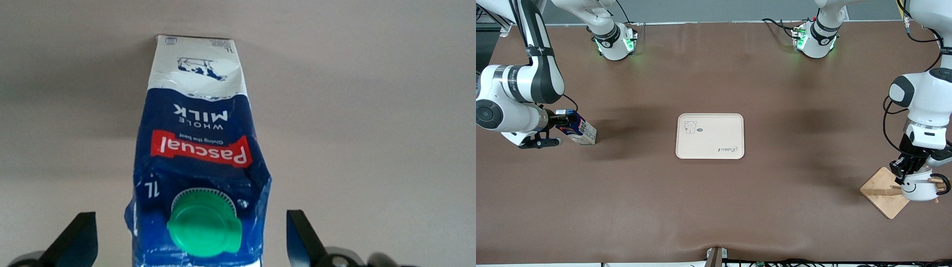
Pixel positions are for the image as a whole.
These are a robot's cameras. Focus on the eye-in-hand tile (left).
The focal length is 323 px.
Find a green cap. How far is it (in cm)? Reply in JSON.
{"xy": [202, 224], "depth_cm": 14.2}
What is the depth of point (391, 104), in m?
0.37
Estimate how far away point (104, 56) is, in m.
0.31
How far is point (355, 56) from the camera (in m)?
0.34
